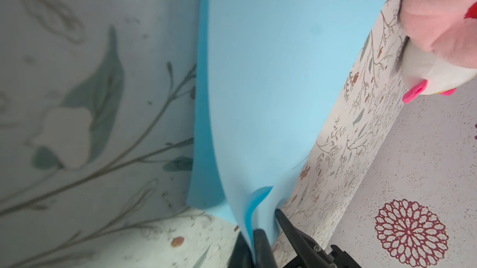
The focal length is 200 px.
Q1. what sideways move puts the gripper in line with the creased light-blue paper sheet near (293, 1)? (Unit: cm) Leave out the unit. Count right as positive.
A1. 1.7

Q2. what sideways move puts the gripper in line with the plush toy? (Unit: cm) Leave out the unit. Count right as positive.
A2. 15.9

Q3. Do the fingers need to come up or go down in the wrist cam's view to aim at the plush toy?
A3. up

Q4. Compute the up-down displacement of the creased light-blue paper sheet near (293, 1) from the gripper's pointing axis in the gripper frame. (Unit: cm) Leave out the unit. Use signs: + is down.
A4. -9.2

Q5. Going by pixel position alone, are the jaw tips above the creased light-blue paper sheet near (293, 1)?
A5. no

